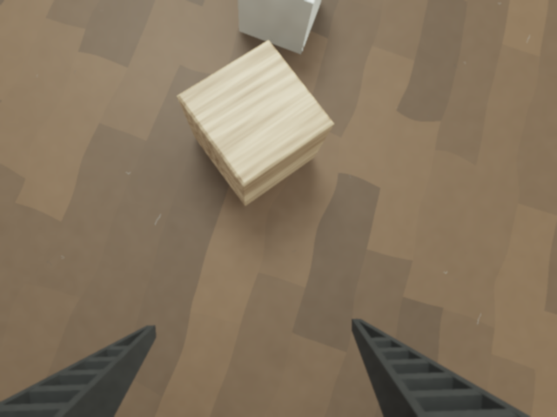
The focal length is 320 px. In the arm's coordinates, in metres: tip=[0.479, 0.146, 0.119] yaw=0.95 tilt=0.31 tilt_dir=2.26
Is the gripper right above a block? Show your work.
Block: pixel (255, 121)
Where the gripper would land: (252, 305)
Gap right in the image ≈ 0.003 m
Gap up in the image ≈ 0.093 m
Image right, in the arm's axes = (cos(yaw), sin(yaw)) = (cos(0.95), sin(0.95)) = (0.582, 0.813)
Image up, in the arm's axes = (-sin(yaw), cos(yaw)) = (-0.813, 0.582)
Move = gap right × image right + gap up × image up = 0.003 × (0.582, 0.813) + 0.093 × (-0.813, 0.582) = (-0.074, 0.057) m
Goal = tip + move = (0.479, 0.146) + (-0.074, 0.057) = (0.405, 0.203) m
Distance to move = √((-0.074)² + 0.057²) = 0.093 m
Lined up (within 0.02 m)? 0.093 ≥ 0.02, so no
